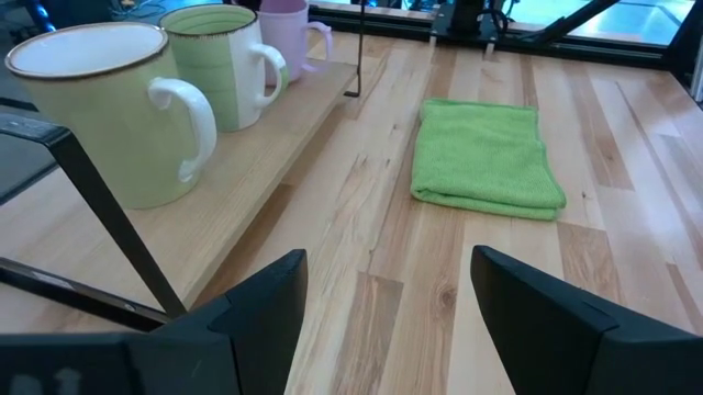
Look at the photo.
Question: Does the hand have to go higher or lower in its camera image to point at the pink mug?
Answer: Up.

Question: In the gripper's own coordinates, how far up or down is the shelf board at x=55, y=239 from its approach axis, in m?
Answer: Down 0.065 m.

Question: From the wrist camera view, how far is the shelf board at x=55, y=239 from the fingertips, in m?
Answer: 0.290 m.

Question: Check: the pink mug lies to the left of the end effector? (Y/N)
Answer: Y.

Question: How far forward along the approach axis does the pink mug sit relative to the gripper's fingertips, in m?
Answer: 0.344 m.

